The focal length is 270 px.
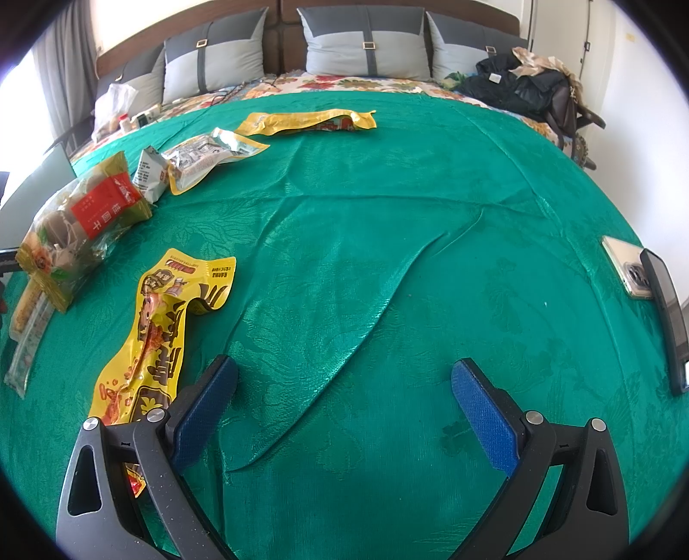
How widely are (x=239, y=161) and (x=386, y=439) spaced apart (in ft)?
0.84

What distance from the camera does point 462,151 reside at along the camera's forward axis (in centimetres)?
24.9

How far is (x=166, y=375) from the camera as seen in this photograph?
0.10 metres

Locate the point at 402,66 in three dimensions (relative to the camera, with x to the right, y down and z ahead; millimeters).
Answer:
(266, -949, 846)

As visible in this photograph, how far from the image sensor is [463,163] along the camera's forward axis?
22.8 cm

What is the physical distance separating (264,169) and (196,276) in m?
0.13

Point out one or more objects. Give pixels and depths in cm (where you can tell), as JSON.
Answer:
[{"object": "dark bag", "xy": [529, 90]}, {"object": "long yellow pouch", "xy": [306, 120], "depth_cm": 25.8}]

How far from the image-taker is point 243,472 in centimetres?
8.4

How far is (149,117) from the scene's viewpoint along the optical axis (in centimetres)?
71.4

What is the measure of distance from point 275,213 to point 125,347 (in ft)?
0.43

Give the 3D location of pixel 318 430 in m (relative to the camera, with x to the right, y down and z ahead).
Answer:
(-0.009, 0.059, 0.097)

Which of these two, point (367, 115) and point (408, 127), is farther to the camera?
point (408, 127)

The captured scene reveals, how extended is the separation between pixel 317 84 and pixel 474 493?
1067mm

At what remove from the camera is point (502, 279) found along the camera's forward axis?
0.464 ft

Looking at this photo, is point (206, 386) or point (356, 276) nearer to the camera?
point (206, 386)

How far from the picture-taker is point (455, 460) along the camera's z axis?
0.09m

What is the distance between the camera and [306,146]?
24.2 centimetres
